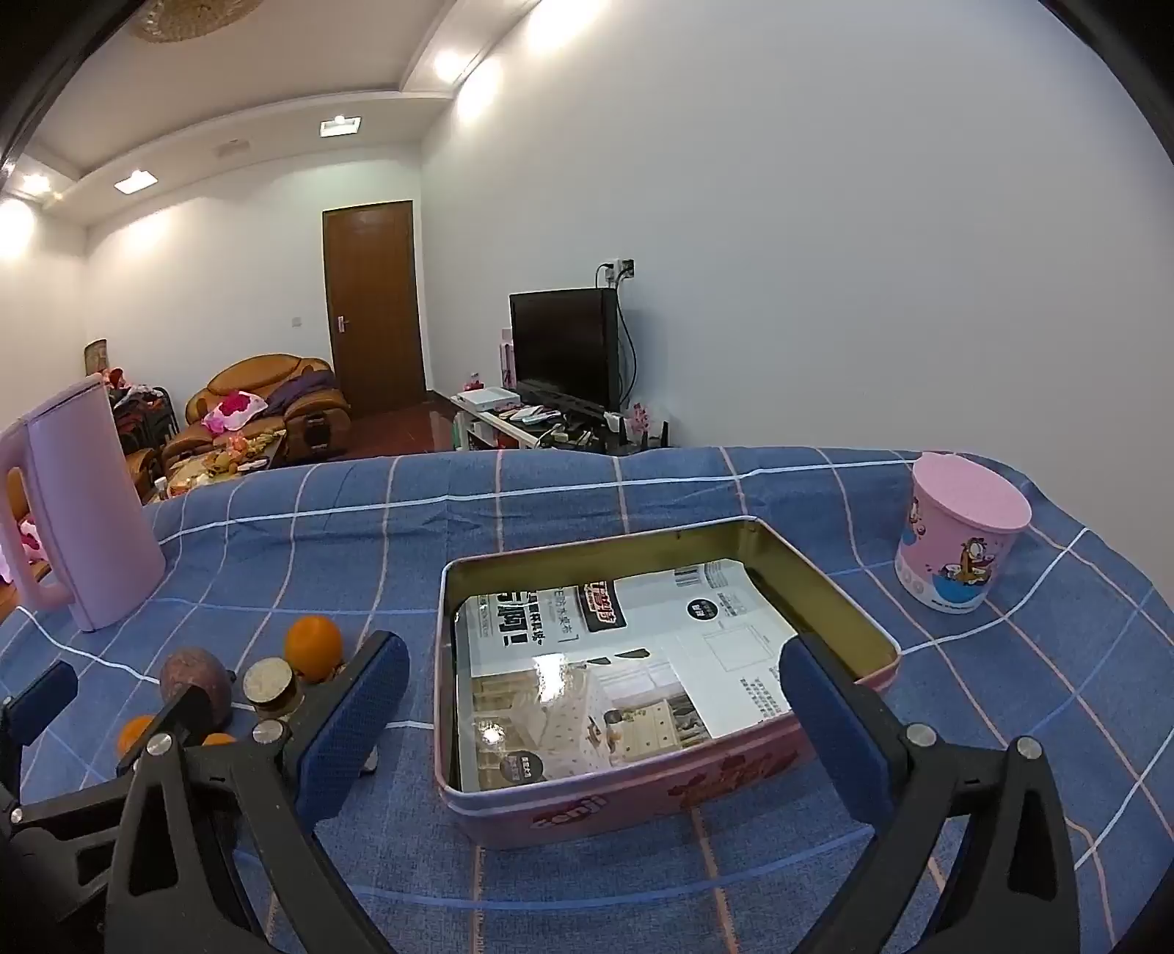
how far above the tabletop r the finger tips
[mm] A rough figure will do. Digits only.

93

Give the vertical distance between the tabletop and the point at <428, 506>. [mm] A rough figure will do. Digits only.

38

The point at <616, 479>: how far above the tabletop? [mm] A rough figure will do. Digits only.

49

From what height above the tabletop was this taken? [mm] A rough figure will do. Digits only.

185

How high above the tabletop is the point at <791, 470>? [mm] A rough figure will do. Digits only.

52

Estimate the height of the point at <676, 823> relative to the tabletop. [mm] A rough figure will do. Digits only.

0

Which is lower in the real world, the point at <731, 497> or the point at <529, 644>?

point at <529, 644>

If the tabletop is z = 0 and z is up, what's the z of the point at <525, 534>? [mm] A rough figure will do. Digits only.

22

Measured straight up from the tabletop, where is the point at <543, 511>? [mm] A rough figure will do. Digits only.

33

